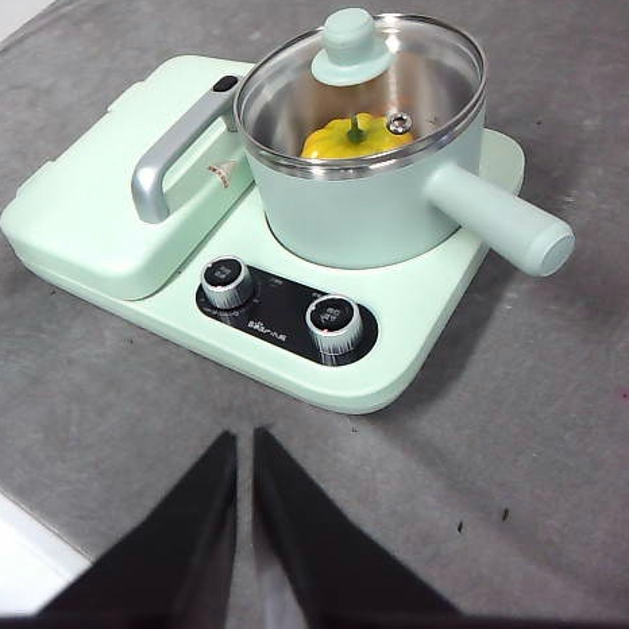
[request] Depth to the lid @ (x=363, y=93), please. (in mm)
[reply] Roughly 381 mm
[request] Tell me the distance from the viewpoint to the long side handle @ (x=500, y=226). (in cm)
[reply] Roughly 32.6 cm
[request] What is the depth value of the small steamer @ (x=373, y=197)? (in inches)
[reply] Roughly 14.1 in
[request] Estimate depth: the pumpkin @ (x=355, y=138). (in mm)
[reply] Roughly 398 mm
